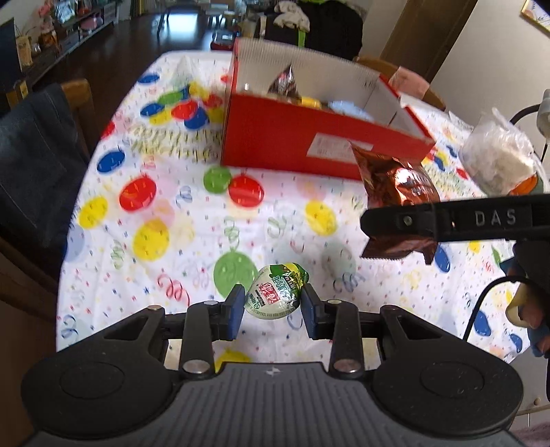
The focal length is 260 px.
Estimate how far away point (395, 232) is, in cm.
12.8
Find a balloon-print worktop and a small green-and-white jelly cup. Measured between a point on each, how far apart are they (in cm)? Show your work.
Balloon-print worktop: at (172, 241), depth ≈ 24.4 cm
Small green-and-white jelly cup: at (277, 292), depth ≈ 14.9 cm
Gap in the image plane ≈ 10.6 cm
Depth gap = 24.4 − 14.9 = 9.5 cm
Straight-line distance = √(gap in the image plane² + depth gap²) = √(10.6² + 9.5²) = 14.2 cm
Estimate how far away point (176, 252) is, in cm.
23.9
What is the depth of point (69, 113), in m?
0.35
